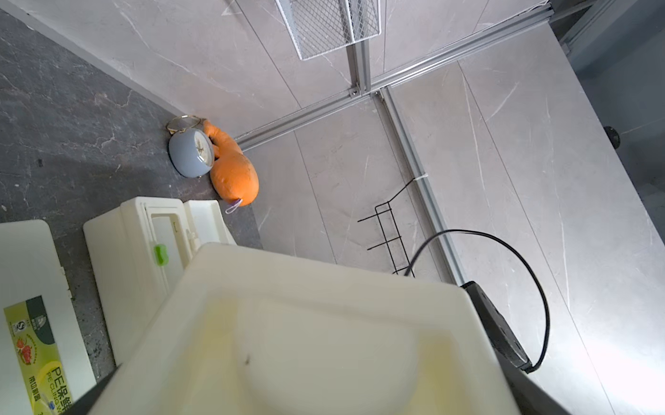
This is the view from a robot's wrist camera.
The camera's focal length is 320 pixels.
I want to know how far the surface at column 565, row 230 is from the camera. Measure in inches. 32.8 in
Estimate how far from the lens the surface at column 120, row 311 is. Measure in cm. 33.1 cm
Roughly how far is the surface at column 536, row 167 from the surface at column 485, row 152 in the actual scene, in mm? 125 mm
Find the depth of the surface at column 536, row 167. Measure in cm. 85.7 cm
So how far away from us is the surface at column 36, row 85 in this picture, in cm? 33.7 cm
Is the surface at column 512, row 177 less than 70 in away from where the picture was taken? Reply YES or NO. YES
